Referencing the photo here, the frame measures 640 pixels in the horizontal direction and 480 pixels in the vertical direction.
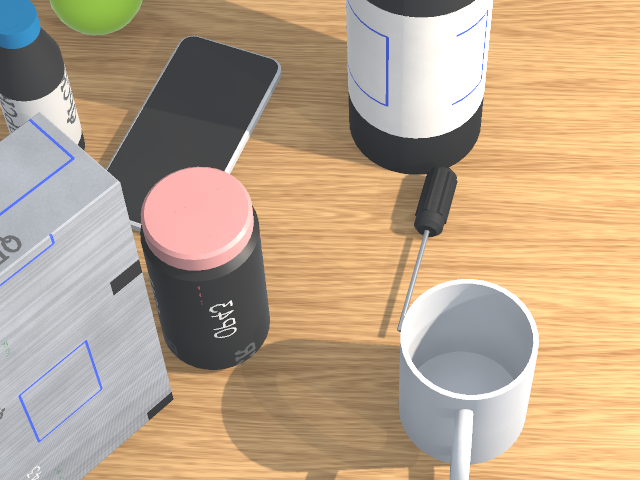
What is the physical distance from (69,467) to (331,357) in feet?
0.56

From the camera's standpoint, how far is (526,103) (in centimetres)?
103.0

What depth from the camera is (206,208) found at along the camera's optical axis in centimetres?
83.6

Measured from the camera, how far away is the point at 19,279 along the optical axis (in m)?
0.71

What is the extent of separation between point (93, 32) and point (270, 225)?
0.632 feet

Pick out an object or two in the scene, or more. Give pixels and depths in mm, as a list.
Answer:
- jar [206,267]: 829 mm
- phone [193,116]: 1022 mm

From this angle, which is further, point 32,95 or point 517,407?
point 32,95

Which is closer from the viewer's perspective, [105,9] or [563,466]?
[563,466]

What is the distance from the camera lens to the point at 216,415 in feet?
2.99

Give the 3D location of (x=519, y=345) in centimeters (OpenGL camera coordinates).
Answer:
(11.4, -6.0, -87.8)

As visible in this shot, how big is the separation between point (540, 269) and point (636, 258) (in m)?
0.06

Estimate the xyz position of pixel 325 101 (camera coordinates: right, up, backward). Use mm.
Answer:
(4, 93, -1036)

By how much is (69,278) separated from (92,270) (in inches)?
0.60

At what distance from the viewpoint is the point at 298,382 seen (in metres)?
0.92

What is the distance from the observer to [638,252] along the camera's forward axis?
96.4 cm

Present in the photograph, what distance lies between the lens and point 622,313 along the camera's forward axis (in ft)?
3.09

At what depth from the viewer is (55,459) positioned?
85.2 centimetres

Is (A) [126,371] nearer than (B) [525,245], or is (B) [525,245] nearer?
(A) [126,371]
